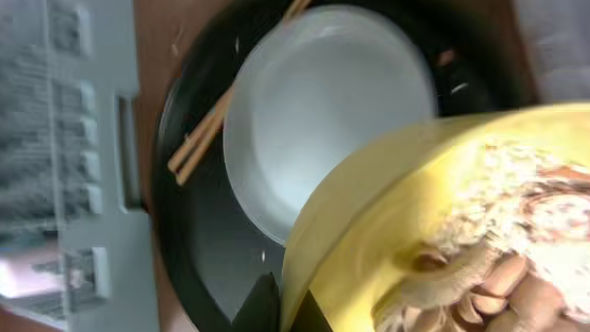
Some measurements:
Query: Say the depth of the point at (225, 259).
A. 75.2 cm B. 16.5 cm C. 160.5 cm D. 35.2 cm
Result: D
Query: Give the depth of the point at (573, 100) relative to the camera.
A. 9.6 cm B. 73.8 cm C. 37.3 cm D. 18.9 cm
Result: D
Query: In terms of distance from the camera, does the point at (188, 255) exceed the point at (533, 259)?
A. Yes B. No
Result: A
Query: Looking at this photo, is the point at (211, 313) farther from the camera than the point at (300, 327)?
A. No B. Yes
Result: B
Query: how far away is the point at (67, 317) from the camera in this shot
A. 34.4 cm B. 11.8 cm C. 58.8 cm D. 20.1 cm
Result: A
